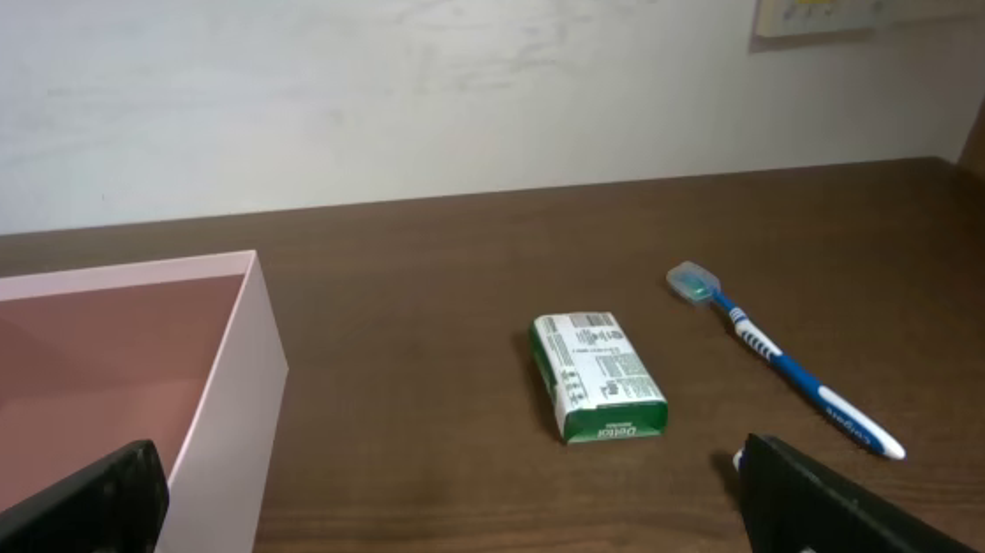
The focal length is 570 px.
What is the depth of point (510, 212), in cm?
58.3
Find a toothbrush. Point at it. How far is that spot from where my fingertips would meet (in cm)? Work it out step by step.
Where the fingertips would meet: at (436, 471), depth ≈ 9.5 cm
Toothbrush: at (695, 282), depth ≈ 42.1 cm
Ahead = object depth - fingertip depth = 42.1 - 9.5 = 32.6 cm
Right of the fingertips ≈ 19.1 cm
Down from the fingertips ≈ -2.0 cm
Total distance = sqrt(ahead^2 + right^2 + down^2) = sqrt(32.6^2 + 19.1^2 + (-2.0)^2) = 37.8 cm
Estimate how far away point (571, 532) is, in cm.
26.7
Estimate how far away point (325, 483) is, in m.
0.303
